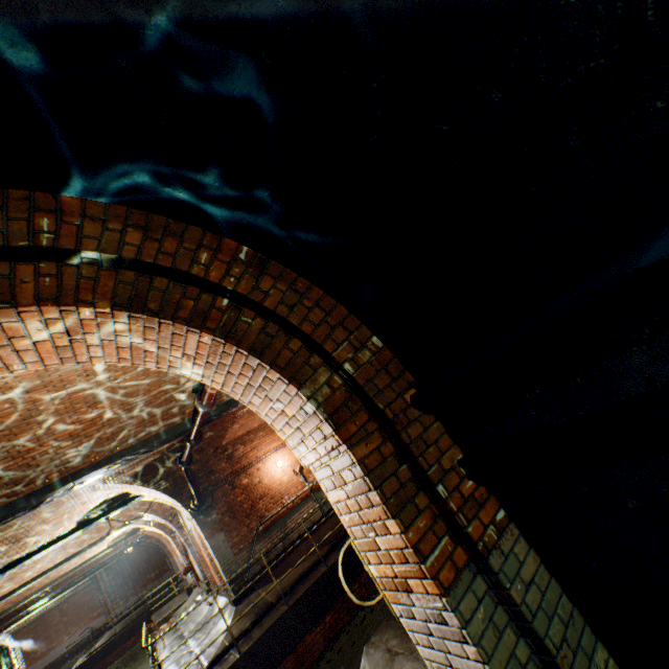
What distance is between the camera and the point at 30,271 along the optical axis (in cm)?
183

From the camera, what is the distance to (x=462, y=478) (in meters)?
2.17

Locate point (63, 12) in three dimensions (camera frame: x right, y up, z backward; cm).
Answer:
(-110, 131, -136)

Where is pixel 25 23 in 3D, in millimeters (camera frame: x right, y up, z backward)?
(-1255, 1264, -1359)

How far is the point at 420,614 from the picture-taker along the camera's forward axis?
2115 mm

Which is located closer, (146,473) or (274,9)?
(274,9)

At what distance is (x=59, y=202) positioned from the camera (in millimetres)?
1952

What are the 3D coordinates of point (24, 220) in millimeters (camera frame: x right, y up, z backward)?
(-1687, 623, -1820)

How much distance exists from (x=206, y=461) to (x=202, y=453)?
1.20 ft

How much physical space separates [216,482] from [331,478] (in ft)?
31.8

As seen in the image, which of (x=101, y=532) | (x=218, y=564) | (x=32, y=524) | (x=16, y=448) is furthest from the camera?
(x=101, y=532)

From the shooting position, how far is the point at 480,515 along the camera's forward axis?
81.8 inches

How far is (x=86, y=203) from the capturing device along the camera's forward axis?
2.02 m

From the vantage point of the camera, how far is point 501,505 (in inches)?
86.1

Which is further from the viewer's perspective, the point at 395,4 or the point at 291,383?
the point at 291,383

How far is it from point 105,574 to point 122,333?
34853 mm

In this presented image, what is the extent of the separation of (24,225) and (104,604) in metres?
35.4

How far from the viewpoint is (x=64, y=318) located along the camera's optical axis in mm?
1908

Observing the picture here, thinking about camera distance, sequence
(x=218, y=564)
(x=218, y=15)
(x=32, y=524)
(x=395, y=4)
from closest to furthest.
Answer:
(x=395, y=4) < (x=218, y=15) < (x=32, y=524) < (x=218, y=564)

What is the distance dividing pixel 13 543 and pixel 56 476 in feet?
14.5

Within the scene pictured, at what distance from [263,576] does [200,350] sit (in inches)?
404

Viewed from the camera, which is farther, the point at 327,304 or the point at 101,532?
the point at 101,532

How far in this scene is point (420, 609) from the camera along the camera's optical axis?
6.89ft
